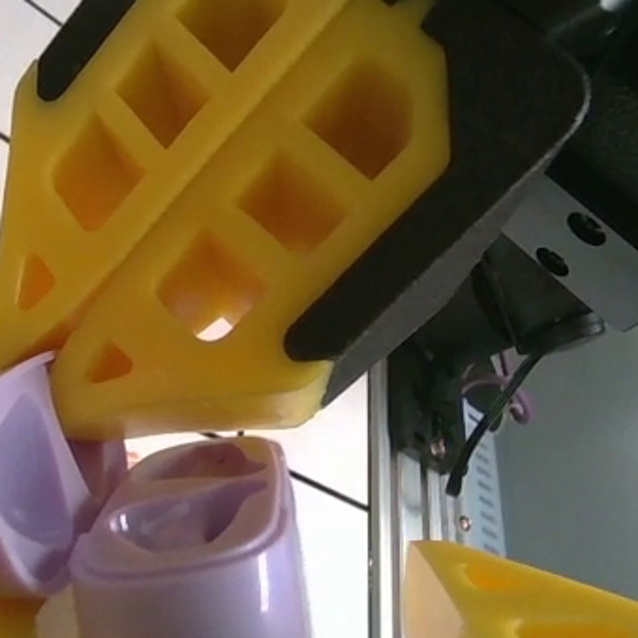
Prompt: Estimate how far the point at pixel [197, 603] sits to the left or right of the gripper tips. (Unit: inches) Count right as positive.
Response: -0.2

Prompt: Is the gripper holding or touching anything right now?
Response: It seems to be touching a lilac plastic object

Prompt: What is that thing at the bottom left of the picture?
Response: A glossy lilac plastic object with openings on top

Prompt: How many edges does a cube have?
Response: 12 edges

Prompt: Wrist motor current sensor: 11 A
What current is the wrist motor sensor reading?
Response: 11 A

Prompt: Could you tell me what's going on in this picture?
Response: A close-up from a robot's camera shows yellow, hollowed-out gripper fingers with black mounts beside glossy lilac plastic objects, with white tiles and metal framing behind.

